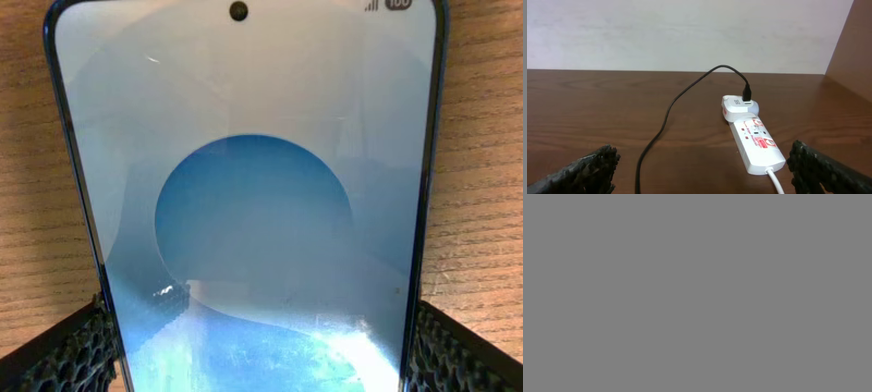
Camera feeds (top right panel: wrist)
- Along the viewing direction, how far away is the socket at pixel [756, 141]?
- The socket at pixel [756, 141] sits about 30.2 centimeters away.
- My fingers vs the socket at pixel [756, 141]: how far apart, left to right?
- 10.0 centimeters to the right to line up with the socket at pixel [756, 141].
